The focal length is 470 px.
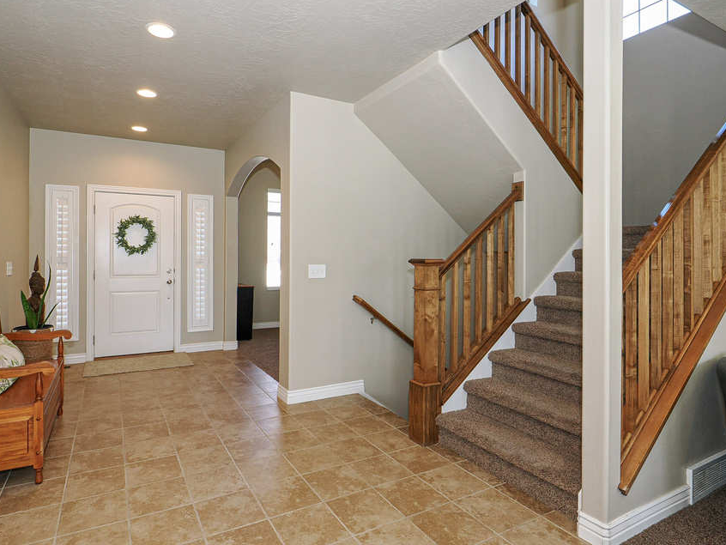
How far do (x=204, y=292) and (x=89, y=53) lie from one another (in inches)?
130

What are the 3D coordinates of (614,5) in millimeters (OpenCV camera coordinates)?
(1090, -1159, 2035)

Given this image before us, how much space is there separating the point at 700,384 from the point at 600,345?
86 cm

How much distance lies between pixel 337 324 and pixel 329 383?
513 mm

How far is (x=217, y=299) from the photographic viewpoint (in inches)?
235

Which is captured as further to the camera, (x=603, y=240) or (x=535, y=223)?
(x=535, y=223)

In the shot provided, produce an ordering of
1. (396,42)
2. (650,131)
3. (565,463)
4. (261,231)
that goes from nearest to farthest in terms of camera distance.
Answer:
(565,463) < (396,42) < (650,131) < (261,231)

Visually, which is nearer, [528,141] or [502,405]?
[502,405]

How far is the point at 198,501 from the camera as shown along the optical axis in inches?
95.2

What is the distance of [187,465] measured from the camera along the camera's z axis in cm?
281

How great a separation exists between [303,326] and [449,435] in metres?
1.49

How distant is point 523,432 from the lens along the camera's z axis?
9.47 feet

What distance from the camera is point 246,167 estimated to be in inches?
204

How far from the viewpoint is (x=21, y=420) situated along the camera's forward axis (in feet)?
8.06

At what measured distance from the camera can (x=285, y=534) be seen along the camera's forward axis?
217 centimetres

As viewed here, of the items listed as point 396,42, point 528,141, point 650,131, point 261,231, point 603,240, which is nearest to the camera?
point 603,240

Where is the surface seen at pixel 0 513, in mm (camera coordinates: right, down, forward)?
(-1778, 1180, 2267)

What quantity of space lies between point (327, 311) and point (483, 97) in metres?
2.12

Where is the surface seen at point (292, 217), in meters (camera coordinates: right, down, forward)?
(-0.59, -0.46, 3.83)

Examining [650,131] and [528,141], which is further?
[650,131]

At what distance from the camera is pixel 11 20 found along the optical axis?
2.61 meters

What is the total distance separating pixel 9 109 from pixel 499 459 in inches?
185

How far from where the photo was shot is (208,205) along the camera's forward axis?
583 centimetres
